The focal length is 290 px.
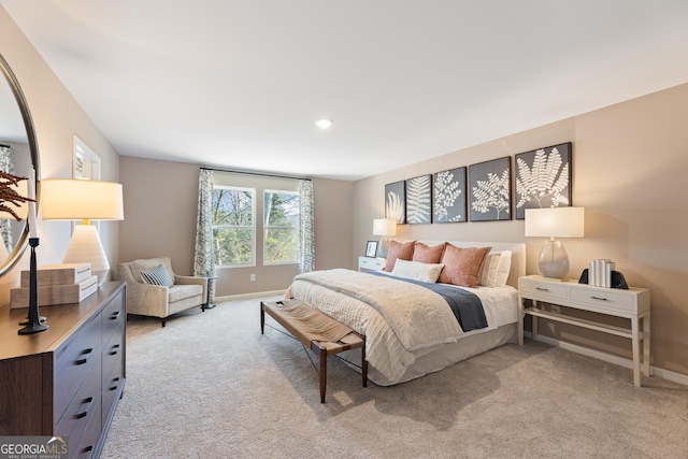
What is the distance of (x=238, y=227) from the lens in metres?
5.42

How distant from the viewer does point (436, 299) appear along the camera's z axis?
263 cm

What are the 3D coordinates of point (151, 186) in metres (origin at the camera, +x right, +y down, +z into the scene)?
(-3.05, -0.68, 4.65)

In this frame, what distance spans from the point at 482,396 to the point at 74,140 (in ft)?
13.1

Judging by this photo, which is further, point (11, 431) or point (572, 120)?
point (572, 120)

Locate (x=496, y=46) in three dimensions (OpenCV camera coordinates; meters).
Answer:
(0.97, -1.17, 1.88)

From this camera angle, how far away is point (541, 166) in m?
3.26

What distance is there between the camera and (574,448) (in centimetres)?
168

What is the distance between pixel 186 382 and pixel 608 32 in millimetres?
3809

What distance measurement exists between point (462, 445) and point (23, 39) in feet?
11.6

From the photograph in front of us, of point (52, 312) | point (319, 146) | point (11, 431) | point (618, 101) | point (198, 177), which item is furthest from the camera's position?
point (198, 177)

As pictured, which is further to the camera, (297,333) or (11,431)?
(297,333)

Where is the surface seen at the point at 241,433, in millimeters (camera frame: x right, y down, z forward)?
(-631, 1255, 1810)

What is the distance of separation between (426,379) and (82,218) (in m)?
2.74

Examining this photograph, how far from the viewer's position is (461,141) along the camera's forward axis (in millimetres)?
3795

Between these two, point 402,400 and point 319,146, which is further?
point 319,146

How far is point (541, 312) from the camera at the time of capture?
3084mm

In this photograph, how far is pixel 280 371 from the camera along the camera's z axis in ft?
8.55

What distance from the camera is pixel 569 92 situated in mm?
2504

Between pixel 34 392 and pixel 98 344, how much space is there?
2.08 ft

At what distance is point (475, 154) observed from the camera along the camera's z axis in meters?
3.96

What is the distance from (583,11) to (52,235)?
3.64 metres

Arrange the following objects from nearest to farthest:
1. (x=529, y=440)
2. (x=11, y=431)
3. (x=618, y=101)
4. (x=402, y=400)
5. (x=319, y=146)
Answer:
1. (x=11, y=431)
2. (x=529, y=440)
3. (x=402, y=400)
4. (x=618, y=101)
5. (x=319, y=146)
